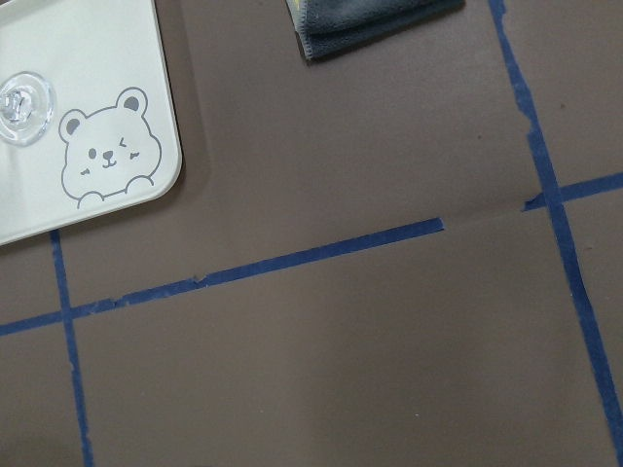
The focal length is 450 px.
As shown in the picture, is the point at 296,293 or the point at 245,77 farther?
the point at 245,77

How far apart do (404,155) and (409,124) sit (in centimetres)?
2.3

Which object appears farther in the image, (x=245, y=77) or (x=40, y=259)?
(x=40, y=259)

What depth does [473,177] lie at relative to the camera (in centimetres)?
31.1

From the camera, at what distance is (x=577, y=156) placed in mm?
294

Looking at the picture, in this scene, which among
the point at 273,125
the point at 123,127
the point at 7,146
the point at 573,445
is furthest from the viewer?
the point at 7,146

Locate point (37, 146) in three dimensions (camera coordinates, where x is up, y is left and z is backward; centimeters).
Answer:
(7.9, 25.2, -41.2)

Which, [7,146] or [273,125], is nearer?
[273,125]

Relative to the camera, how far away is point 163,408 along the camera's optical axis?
1.184ft

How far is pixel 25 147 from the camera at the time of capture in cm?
41.5

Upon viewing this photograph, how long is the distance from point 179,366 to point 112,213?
0.467 ft

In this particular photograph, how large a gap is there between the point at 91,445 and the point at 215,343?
0.144 meters

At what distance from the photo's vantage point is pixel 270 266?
34.6 centimetres

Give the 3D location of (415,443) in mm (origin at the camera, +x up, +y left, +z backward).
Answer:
(-145, -70, -309)

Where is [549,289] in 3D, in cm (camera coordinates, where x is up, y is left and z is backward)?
(-3.7, -15.4, -29.3)

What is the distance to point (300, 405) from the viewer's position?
1.089 feet

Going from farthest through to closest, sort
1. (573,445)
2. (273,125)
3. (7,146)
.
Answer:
(7,146) → (273,125) → (573,445)

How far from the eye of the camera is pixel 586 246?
28.9 centimetres

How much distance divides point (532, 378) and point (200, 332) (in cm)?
24.2

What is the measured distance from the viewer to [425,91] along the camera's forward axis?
0.323m

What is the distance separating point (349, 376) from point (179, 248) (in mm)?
168

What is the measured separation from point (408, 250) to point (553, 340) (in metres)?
0.108

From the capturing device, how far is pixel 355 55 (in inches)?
13.36
